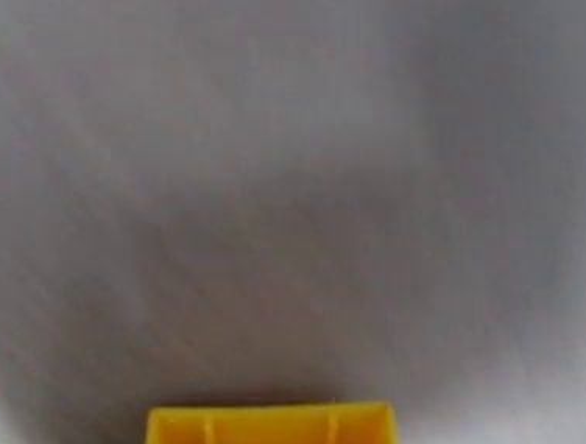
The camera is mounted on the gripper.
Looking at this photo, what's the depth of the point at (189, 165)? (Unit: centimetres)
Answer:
roughly 6.5 cm
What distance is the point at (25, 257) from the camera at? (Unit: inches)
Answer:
roughly 2.7 in
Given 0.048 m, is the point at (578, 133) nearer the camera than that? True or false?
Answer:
false
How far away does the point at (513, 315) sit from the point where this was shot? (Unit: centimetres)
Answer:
roughly 8.9 cm
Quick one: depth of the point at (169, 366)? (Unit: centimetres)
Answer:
roughly 8.1 cm
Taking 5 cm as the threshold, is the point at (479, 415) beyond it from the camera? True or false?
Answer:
true
